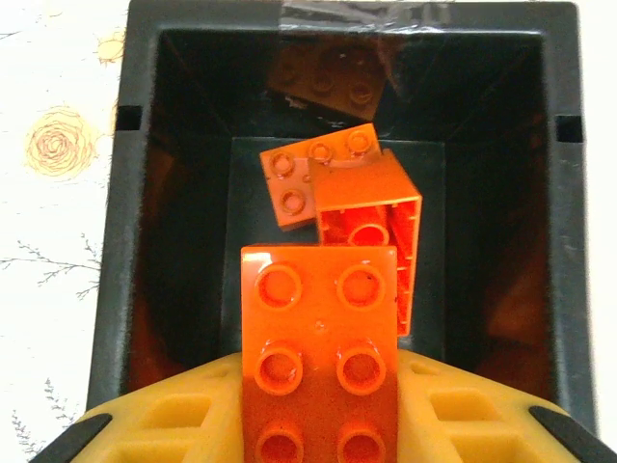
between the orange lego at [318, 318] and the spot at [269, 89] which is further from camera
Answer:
The spot at [269, 89] is the farther one.
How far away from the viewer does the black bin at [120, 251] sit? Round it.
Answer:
I'd estimate 0.09 m.
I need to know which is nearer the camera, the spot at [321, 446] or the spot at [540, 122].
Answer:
The spot at [321, 446] is closer to the camera.
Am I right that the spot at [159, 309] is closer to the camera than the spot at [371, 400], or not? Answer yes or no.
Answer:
No.
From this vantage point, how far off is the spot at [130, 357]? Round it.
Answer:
Roughly 0.09 m from the viewpoint.
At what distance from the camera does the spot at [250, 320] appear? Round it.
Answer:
0.07 m from the camera.
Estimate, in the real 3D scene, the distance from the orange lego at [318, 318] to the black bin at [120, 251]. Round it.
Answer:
About 0.05 m, straight-line.
